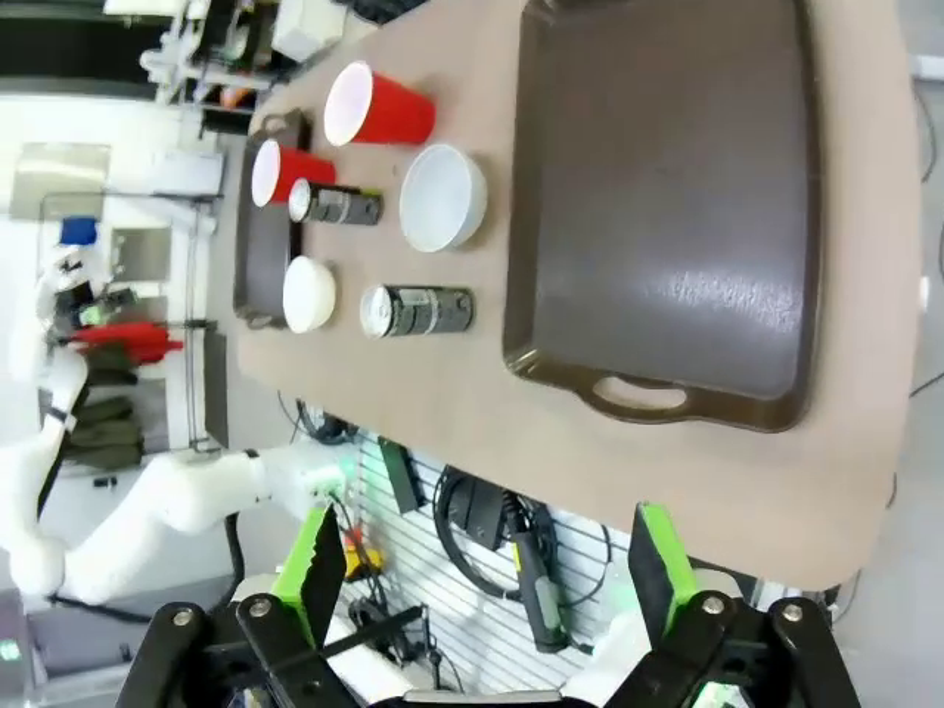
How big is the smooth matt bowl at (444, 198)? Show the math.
Physical span ≈ 11.4 cm
Edges: (443, 143), (443, 248)
Span in pixels = 248 − 143 = 105 px
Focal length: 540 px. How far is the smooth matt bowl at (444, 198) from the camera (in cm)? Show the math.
Distance from the camera = focal length × physical span ÷ span in pixels = 540 × 11.4 ÷ 105 = 58.6 cm
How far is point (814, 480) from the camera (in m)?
0.34
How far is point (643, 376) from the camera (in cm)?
43.6
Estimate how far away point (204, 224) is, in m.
3.93
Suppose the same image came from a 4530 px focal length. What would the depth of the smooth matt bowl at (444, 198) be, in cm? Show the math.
Distance from the camera = focal length × physical span ÷ span in pixels = 4530 × 11.4 ÷ 105 = 491.8 cm
